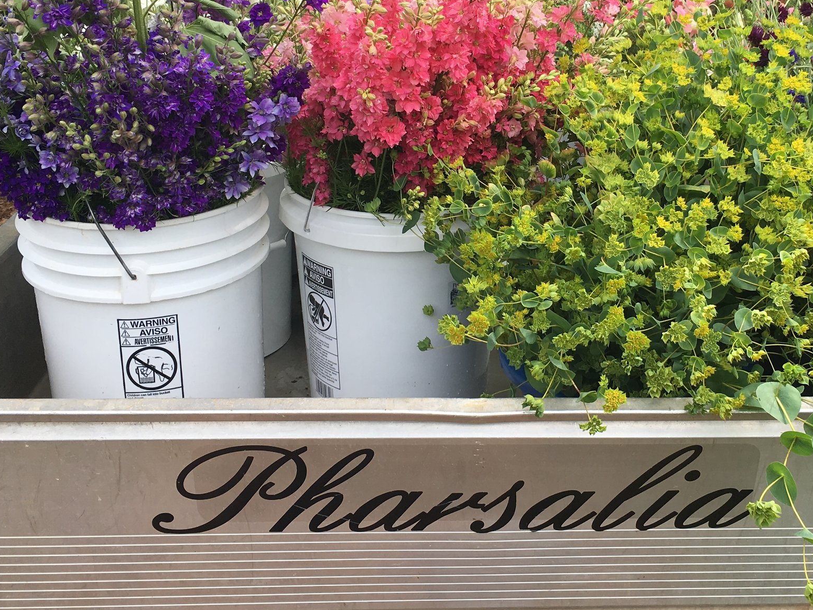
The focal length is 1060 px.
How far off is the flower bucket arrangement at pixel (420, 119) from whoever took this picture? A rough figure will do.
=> 1.3 m.
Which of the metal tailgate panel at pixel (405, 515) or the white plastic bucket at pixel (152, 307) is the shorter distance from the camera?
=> The metal tailgate panel.
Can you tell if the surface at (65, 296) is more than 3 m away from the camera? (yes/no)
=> No.
